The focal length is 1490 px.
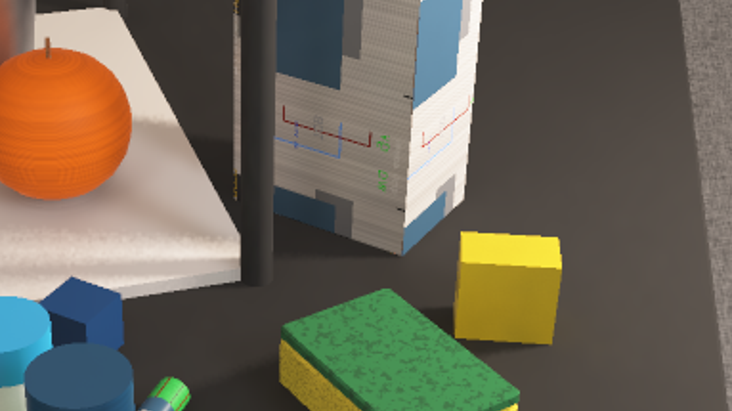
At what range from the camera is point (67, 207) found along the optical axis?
28.54 inches

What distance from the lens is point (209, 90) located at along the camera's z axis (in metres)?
0.858

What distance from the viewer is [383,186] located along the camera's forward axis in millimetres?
700

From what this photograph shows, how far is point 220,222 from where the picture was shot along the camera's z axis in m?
0.719

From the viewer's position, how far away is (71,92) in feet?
2.269

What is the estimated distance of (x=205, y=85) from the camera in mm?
864

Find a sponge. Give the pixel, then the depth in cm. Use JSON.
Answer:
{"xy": [398, 390], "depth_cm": 57.5}

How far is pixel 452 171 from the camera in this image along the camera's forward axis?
73.6 cm

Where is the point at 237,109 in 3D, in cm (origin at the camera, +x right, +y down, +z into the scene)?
(-6.2, -4.7, 72.4)

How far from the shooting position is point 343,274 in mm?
698

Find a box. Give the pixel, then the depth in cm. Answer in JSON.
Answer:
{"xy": [373, 23], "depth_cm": 66.3}
